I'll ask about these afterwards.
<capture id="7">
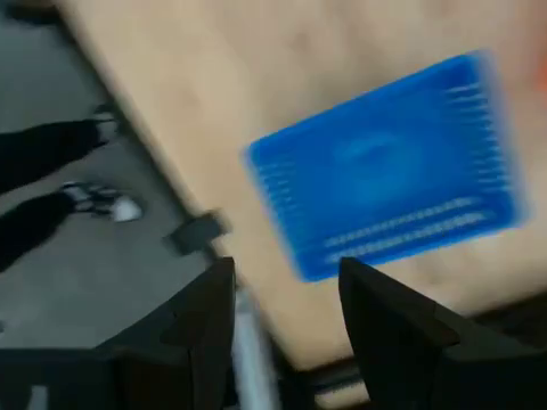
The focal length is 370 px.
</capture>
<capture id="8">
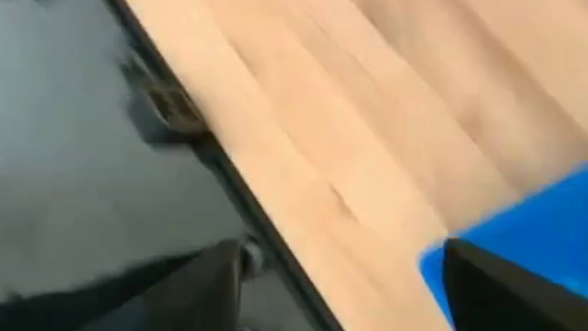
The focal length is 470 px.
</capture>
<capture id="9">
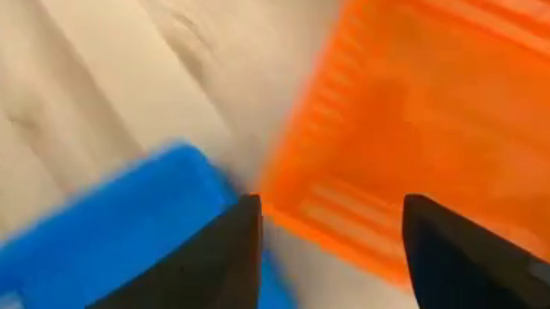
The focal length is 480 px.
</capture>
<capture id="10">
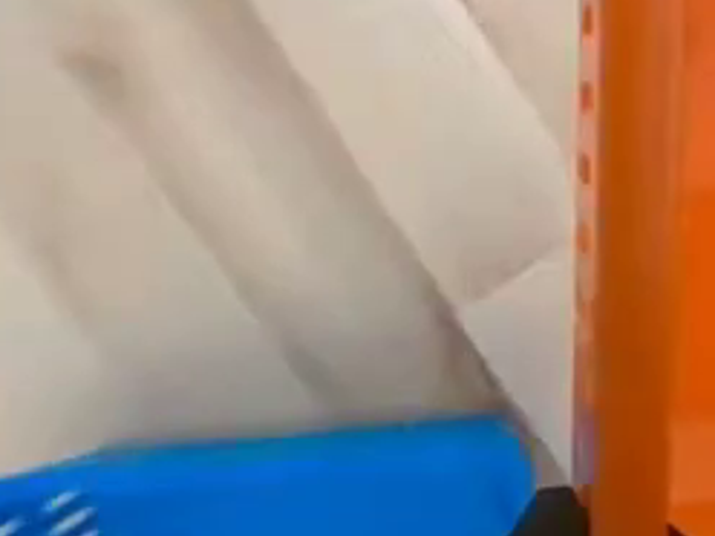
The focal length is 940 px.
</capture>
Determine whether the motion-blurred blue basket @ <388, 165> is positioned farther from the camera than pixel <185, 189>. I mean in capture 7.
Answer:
No.
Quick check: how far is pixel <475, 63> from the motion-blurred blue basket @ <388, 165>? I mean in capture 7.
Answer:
Around 94 mm.
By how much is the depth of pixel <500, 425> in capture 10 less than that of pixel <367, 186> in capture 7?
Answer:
62 mm.
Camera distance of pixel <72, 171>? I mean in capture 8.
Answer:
Around 1796 mm.
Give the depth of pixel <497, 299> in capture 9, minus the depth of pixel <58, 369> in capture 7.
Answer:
34 mm.
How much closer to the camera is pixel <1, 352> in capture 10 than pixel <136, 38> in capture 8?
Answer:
140 mm.
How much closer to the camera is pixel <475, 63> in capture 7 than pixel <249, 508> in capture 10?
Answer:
45 mm.
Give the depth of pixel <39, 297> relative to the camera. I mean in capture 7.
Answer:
Around 1542 mm.
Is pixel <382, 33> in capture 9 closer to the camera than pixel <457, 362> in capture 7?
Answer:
No.
